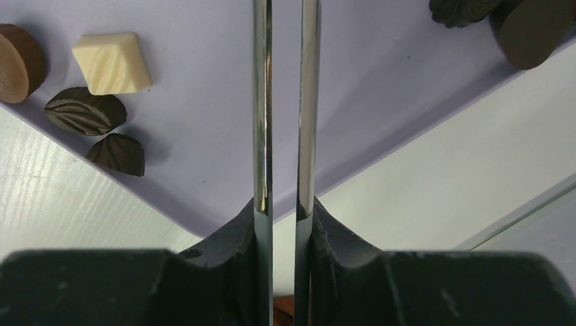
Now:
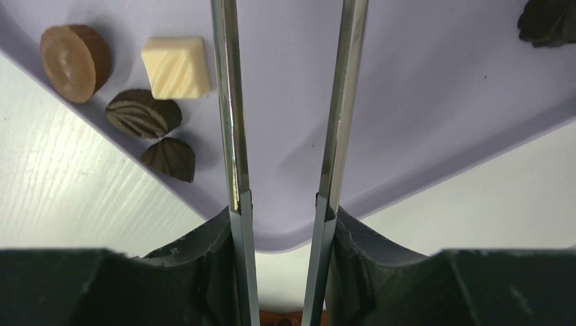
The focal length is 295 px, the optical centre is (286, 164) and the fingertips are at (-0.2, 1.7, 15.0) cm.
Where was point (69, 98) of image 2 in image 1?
[4, 99]
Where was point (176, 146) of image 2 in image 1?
[122, 141]
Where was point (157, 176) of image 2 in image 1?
[108, 174]
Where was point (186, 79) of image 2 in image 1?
[121, 73]
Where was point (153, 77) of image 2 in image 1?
[88, 73]
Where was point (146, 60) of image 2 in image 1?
[78, 57]
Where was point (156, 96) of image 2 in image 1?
[94, 93]
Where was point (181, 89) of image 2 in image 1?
[117, 84]
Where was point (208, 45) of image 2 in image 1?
[142, 40]
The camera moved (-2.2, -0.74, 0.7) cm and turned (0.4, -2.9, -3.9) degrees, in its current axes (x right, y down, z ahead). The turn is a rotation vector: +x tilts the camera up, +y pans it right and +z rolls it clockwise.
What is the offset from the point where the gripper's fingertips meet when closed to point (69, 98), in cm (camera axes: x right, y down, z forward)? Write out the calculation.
In image 1: (4, 99)
Lens distortion: small
With the camera's turn undone = (4, 99) rotated by (-0.4, 2.9, 3.9) degrees = (36, 86)
Shift in x = 36 − 69 = -33 px
Pixels from centre = 36 − 286 = -250 px
Depth = (focal length × move right − pixels from centre × move ahead) ÷ shift = (295 × (-2.2) − (-250) × 0.7) ÷ (-33) = (-649 − (-175)) ÷ (-33) = -474 ÷ (-33) = 14.4 cm
Right of the camera = (x − centre x) × depth ÷ focal length = (69 − 286) × 14.4 ÷ 295 = -10.6 cm
Down from the camera = (y − centre y) × depth ÷ focal length = (98 − 164) × 14.4 ÷ 295 = -3.2 cm
Offset = (right, down, depth) − fingertips = (-10.6, -3.2, 14.4) − (-0.2, 1.7, 15.0) = (-10.4, -4.9, -0.6) cm
If I closed now, would that point be between the fingertips? no
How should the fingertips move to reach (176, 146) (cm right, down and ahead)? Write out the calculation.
In image 1: (122, 141)
Lens distortion: small
With the camera's turn undone = (122, 141) rotated by (-0.4, 2.9, 3.9) degrees = (143, 133)
Shift in x = 143 − 176 = -33 px
Pixels from centre = 143 − 286 = -143 px
Depth = (focal length × move right − pixels from centre × move ahead) ÷ shift = (295 × (-2.2) − (-143) × 0.7) ÷ (-33) = (-649 − (-100.1)) ÷ (-33) = -548.9 ÷ (-33) = 16.6 cm
Right of the camera = (x − centre x) × depth ÷ focal length = (176 − 286) × 16.6 ÷ 295 = -6.2 cm
Down from the camera = (y − centre y) × depth ÷ focal length = (146 − 164) × 16.6 ÷ 295 = -1.0 cm
Offset = (right, down, depth) − fingertips = (-6.2, -1.0, 16.6) − (-0.2, 1.7, 15.0) = (-6.0, -2.7, 1.6) cm
If I closed now, would that point be between the fingertips? no
